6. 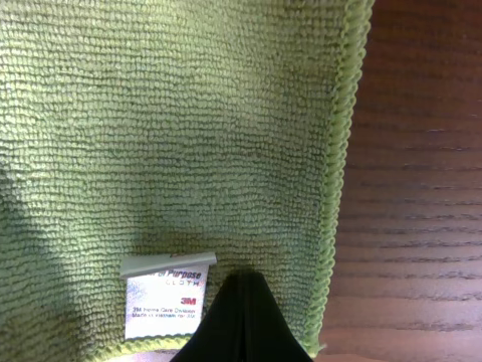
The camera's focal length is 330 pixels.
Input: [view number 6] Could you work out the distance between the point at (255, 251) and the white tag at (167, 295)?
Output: 2.7 centimeters
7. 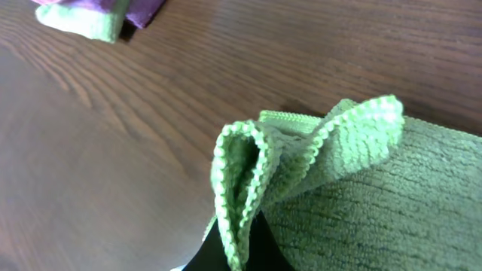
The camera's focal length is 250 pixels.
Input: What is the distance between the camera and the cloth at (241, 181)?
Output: 8.4 centimeters
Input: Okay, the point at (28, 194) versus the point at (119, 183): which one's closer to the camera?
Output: The point at (119, 183)
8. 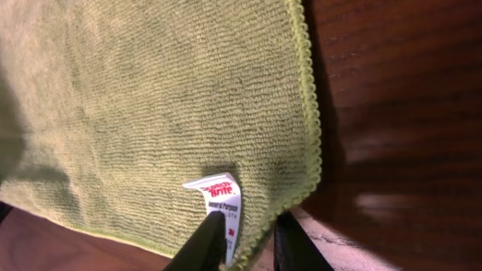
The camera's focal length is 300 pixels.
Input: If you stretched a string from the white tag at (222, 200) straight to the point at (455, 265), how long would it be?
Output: 7.9 centimeters
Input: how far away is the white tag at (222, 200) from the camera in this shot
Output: 12.3 centimeters
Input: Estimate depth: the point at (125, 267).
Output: 19.4 centimeters
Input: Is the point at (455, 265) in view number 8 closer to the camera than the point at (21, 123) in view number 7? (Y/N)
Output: Y
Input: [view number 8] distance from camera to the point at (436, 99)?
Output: 7.4 centimeters
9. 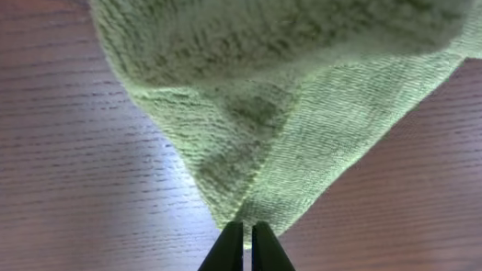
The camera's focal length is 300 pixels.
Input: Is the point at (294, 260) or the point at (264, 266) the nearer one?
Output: The point at (264, 266)
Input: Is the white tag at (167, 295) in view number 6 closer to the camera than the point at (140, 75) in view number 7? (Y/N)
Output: Y
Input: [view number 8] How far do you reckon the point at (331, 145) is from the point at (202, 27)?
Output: 6.7 centimeters
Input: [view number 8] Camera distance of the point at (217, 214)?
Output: 9.1 centimeters
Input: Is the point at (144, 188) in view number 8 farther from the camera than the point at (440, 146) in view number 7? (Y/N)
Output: Y
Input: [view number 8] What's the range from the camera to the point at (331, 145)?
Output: 9.4 centimeters
